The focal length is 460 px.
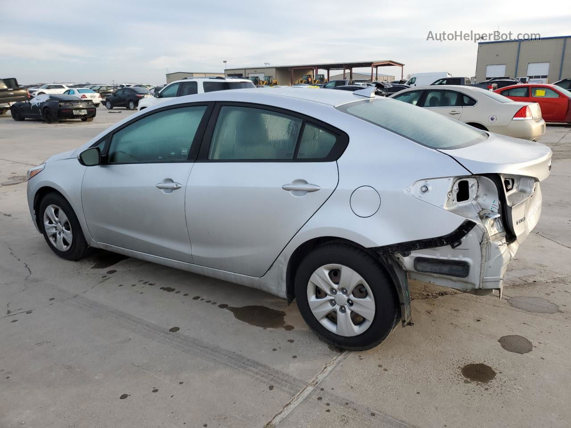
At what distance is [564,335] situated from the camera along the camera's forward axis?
2.97 meters

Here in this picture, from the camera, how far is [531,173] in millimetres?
2625

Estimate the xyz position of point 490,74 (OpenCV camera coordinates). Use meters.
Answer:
(22.54, -15.33, 50.06)

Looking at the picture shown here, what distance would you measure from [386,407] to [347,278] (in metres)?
0.72

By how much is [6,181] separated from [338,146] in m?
7.54

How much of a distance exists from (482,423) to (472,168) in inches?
50.5

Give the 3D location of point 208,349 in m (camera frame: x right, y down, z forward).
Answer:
(-0.49, 0.87, 2.92)

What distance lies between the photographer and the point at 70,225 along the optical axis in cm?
422

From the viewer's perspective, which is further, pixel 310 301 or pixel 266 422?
pixel 310 301

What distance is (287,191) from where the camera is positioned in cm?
283

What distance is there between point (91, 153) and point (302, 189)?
2024mm

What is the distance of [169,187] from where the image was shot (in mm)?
3338

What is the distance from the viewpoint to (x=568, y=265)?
4059 mm

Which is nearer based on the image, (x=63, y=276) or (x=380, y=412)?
(x=380, y=412)

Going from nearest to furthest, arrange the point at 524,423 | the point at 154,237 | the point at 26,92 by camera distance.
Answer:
1. the point at 524,423
2. the point at 154,237
3. the point at 26,92

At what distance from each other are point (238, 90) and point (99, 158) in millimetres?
1340

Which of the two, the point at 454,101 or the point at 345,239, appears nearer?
the point at 345,239

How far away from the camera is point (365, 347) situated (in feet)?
9.16

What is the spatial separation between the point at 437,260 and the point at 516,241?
1.84 feet

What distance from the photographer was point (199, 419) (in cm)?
231

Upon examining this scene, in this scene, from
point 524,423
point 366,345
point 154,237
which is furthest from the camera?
point 154,237

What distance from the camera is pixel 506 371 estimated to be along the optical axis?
8.62 ft

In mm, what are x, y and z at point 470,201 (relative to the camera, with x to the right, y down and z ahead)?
(1005, -69, 2469)
